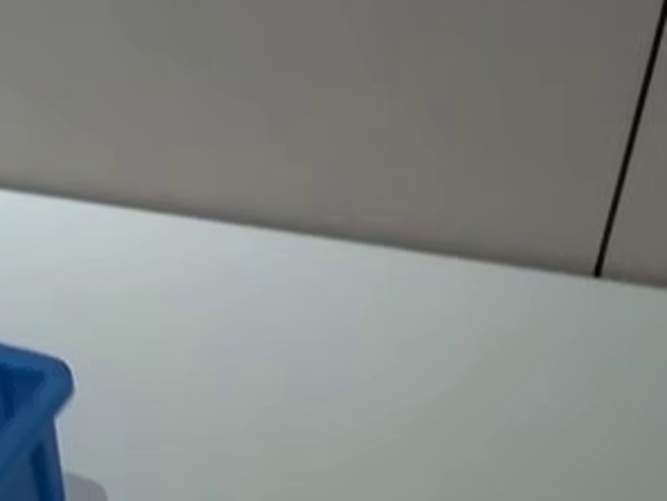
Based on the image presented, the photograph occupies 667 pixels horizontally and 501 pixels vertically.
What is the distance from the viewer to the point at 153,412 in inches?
16.64

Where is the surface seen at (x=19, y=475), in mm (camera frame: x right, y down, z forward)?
(-115, 82, 314)

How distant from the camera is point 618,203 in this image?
1.745 ft

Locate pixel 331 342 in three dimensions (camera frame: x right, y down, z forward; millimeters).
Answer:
(-1, 51, 479)

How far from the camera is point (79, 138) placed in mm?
586

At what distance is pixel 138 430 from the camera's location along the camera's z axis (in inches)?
16.18

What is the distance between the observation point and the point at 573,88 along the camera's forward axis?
1.656 ft

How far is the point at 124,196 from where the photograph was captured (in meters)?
0.601

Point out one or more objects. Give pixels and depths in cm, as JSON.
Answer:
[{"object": "box", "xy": [21, 385], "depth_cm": 33.6}]

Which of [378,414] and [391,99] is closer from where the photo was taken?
[378,414]

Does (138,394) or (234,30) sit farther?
(234,30)

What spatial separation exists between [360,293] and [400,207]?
71 millimetres

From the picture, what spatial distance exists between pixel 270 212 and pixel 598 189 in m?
0.205

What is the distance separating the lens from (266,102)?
548mm

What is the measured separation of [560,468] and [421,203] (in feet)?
0.678

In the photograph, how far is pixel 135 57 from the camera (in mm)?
550

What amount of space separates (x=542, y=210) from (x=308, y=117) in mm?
152

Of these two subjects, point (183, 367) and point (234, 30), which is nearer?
point (183, 367)
